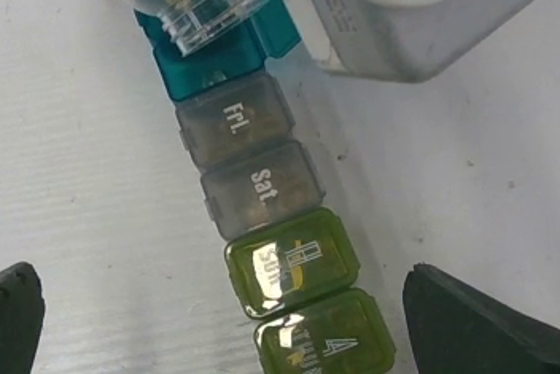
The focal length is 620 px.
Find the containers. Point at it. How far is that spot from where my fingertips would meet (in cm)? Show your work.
Where the fingertips would meet: pixel (223, 280), depth ≈ 14.9 cm
Containers: pixel (268, 220), depth ≈ 21.2 cm
Forward = object depth - fingertip depth = 21.2 - 14.9 = 6.3 cm
Right of the fingertips ≈ 1.4 cm
Down from the fingertips ≈ -1.3 cm
Straight-line distance = sqrt(forward^2 + right^2 + down^2) = sqrt(6.3^2 + 1.4^2 + (-1.3)^2) = 6.6 cm
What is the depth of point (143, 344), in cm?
22.9
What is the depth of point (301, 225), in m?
0.209
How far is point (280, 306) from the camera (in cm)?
20.1
